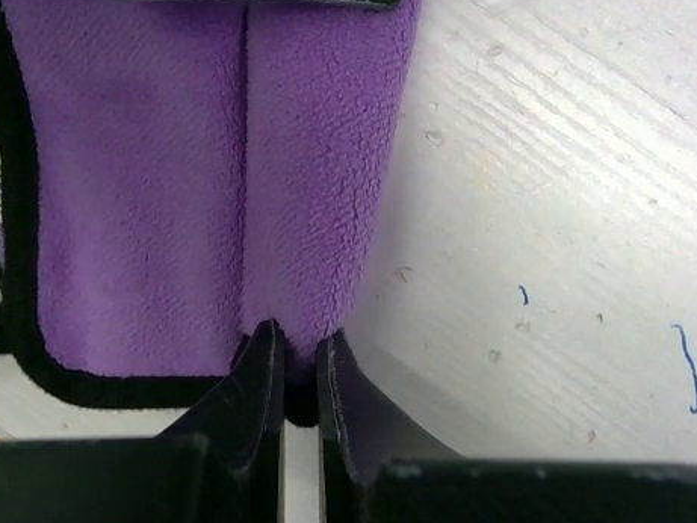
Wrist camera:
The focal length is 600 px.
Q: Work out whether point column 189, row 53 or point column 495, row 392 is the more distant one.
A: point column 495, row 392
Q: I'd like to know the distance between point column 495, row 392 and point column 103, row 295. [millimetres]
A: 107 millimetres
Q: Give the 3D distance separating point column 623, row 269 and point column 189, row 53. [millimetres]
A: 119 millimetres
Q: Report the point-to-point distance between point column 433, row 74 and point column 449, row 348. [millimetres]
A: 71 millimetres
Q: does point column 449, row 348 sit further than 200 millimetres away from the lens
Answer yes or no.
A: no
